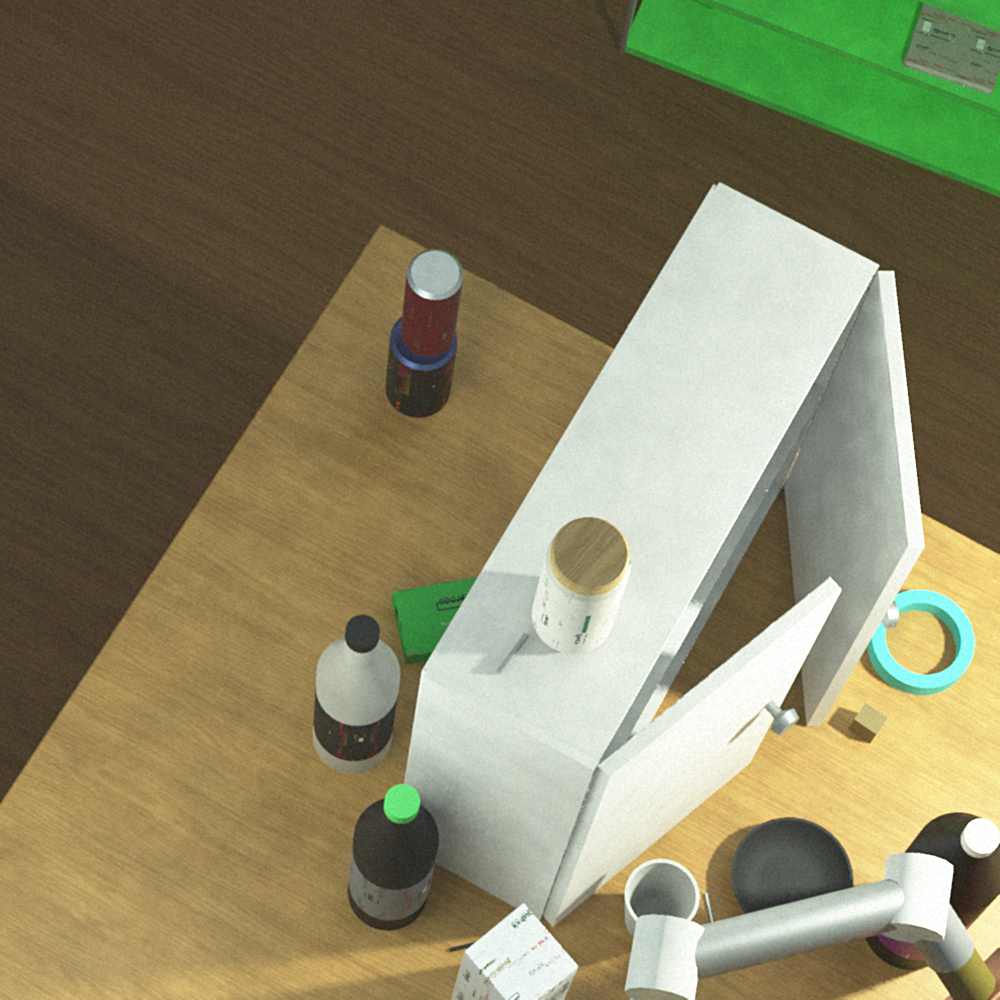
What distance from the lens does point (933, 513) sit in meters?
3.743

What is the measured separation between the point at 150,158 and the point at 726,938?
1.791 m

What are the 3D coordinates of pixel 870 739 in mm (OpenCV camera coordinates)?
(361, 233, 2849)

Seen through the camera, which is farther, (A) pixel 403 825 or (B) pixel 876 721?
(B) pixel 876 721

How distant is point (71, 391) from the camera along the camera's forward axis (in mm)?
3715

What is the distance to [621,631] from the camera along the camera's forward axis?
2.366 meters

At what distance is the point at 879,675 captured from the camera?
9.471 ft

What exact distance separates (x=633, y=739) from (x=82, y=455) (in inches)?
59.52

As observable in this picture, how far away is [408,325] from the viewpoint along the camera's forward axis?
9.184ft

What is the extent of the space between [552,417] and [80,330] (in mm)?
990

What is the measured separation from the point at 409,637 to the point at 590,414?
478 mm

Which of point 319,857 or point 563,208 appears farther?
point 563,208

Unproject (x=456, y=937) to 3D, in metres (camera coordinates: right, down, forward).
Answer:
(-0.041, 0.412, 2.754)

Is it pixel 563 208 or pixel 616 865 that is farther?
pixel 563 208

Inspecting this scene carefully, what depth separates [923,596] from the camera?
2896 millimetres

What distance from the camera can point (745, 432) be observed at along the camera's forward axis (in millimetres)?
2442

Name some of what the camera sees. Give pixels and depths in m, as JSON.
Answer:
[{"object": "bottle", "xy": [355, 698], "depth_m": 2.622}, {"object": "bowl", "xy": [788, 864], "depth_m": 2.802}]

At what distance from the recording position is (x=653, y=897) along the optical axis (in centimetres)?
277.9
